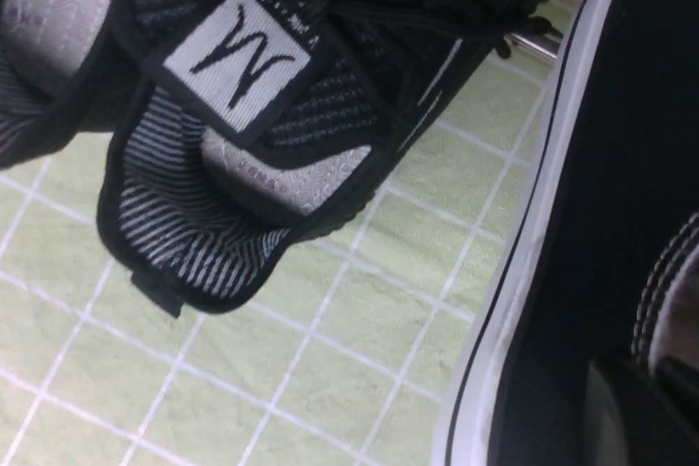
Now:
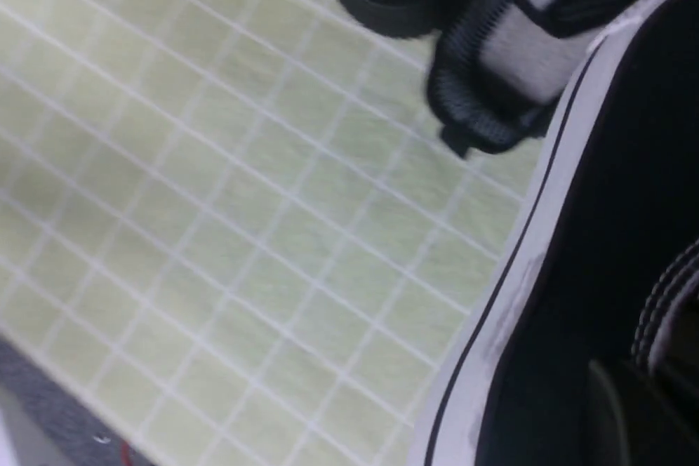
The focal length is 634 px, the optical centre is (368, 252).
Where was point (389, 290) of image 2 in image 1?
[114, 465]
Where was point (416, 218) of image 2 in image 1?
[142, 359]
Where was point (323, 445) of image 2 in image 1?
out of view
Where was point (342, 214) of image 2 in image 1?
[31, 363]
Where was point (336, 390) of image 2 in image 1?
out of view
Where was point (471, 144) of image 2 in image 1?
[175, 298]
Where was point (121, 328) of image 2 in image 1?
out of view
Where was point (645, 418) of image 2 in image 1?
on the gripper
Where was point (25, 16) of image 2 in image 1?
out of view
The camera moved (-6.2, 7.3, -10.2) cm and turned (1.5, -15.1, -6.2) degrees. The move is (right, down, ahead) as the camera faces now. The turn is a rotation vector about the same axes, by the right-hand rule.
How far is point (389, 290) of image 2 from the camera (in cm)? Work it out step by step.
Same point in image 1: (114, 465)
Lens distortion: small
Corrected for the turn = (114, 465) rotated by (-1.5, 15.1, 6.2) degrees = (271, 450)
Shift in y = 450 - 290 = 160 px
Pixels from centre = 450 - 252 = 198 px
Depth = (focal length × move down - pixels from centre × move ahead) / shift = (634 × 7.3 - 198 × (-10.2)) / 160 = (4628.2 - (-2019.6)) / 160 = 6647.8 / 160 = 41.5 cm
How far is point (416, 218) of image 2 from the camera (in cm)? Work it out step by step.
Same point in image 1: (142, 359)
Lens distortion: small
Corrected for the turn = (142, 359) rotated by (-1.5, 15.1, 6.2) degrees = (307, 355)
Shift in y = 355 - 218 = 137 px
Pixels from centre = 355 - 252 = 103 px
Depth = (focal length × move down - pixels from centre × move ahead) / shift = (634 × 7.3 - 103 × (-10.2)) / 137 = (4628.2 - (-1050.6)) / 137 = 5678.8 / 137 = 41.5 cm
